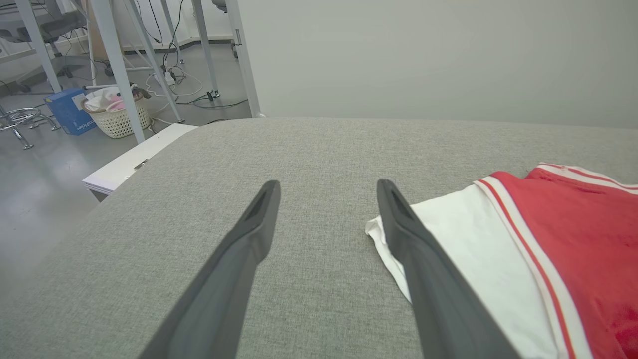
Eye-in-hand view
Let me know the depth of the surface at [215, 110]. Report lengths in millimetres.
About 1353 millimetres

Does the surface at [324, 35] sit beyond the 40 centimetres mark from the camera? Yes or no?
Yes

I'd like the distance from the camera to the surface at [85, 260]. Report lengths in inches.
About 8.2 inches

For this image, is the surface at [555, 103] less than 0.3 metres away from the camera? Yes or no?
No

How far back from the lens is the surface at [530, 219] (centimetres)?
About 19.3 centimetres

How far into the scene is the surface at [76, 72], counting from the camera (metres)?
About 2.035 metres

